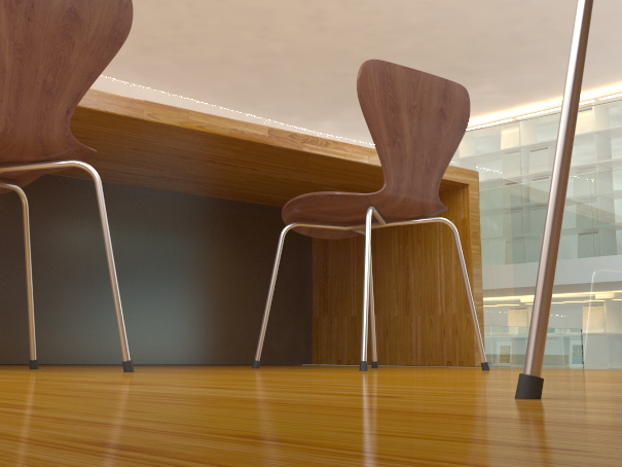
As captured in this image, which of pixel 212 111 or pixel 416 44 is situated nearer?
pixel 416 44

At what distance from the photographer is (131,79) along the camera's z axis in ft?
30.6

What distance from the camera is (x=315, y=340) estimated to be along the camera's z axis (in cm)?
331

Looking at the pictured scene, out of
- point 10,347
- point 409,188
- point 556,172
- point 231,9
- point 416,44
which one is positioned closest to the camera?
point 556,172

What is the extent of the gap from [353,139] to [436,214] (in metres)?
9.38

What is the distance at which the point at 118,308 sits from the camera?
155 centimetres

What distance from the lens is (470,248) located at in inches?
111

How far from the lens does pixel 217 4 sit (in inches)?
299

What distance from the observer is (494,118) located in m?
10.6

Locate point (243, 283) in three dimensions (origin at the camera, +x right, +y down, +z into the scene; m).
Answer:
(-0.23, 0.17, 3.13)

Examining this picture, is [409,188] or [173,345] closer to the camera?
[409,188]

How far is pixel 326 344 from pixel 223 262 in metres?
0.49

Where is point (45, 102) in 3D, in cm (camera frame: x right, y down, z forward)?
(-45, -22, 151)

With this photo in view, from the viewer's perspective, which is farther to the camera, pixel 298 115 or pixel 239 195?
pixel 298 115

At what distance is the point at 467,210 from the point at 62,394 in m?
2.31

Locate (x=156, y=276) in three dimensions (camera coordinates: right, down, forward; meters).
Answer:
(-0.49, 0.14, 2.90)

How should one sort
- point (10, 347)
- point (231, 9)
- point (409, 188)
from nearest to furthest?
1. point (409, 188)
2. point (10, 347)
3. point (231, 9)

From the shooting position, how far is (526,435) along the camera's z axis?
330 millimetres

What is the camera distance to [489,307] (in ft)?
9.50

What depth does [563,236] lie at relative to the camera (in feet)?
9.01

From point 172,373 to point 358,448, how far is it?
1192 mm

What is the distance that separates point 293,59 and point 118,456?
874cm

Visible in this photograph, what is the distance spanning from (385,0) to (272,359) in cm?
490
